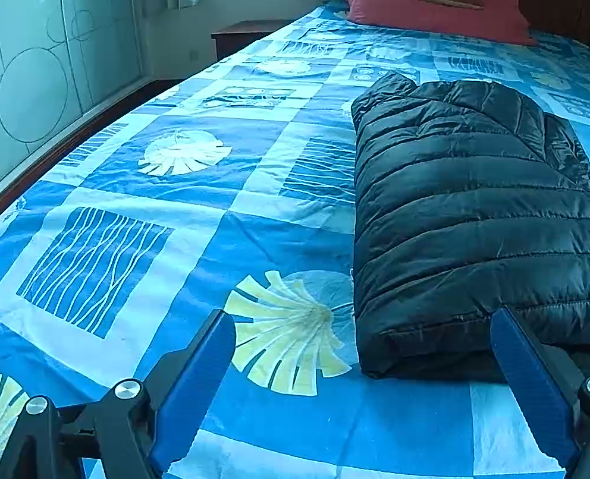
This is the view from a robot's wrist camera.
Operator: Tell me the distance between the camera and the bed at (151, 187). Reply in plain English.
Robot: The estimated depth of the bed at (151, 187) from the camera is 17.1 inches.
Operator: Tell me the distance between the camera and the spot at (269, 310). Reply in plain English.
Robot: The estimated depth of the spot at (269, 310) from the camera is 11.8 inches.
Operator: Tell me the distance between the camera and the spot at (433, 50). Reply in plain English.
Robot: The estimated depth of the spot at (433, 50) from the camera is 37.2 inches.
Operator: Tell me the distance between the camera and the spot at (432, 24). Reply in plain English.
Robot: The estimated depth of the spot at (432, 24) from the camera is 46.8 inches.
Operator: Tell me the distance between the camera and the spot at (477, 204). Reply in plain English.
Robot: The estimated depth of the spot at (477, 204) from the camera is 9.4 inches.
